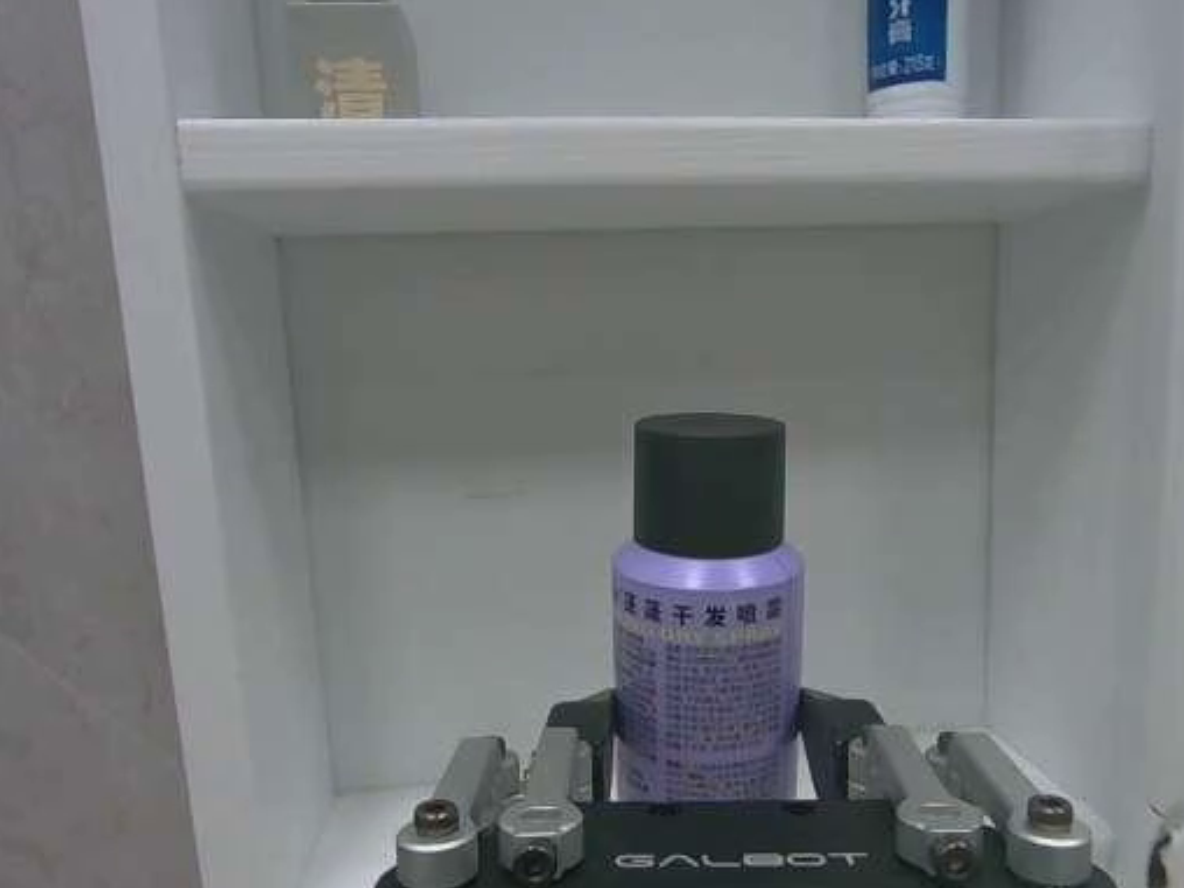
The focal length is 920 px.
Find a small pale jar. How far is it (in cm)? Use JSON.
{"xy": [353, 57], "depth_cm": 25.5}
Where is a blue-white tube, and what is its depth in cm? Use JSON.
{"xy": [921, 22], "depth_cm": 30.5}
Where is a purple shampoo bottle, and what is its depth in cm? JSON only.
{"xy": [707, 663], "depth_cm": 19.4}
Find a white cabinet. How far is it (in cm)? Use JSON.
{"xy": [663, 154], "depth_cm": 23.9}
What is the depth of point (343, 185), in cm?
22.8
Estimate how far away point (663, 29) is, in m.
0.320
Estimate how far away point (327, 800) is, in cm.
33.1
